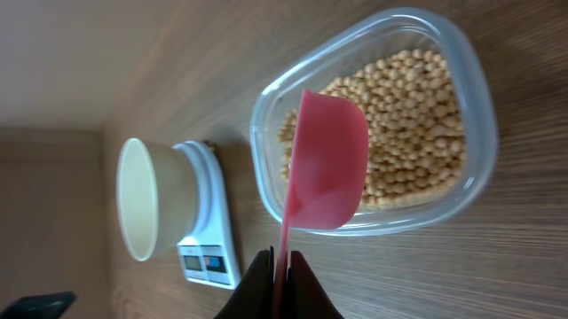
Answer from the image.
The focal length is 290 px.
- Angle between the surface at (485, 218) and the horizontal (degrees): 0
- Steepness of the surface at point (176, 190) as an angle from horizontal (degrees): 70
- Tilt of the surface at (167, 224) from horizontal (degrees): 75
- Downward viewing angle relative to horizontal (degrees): 43
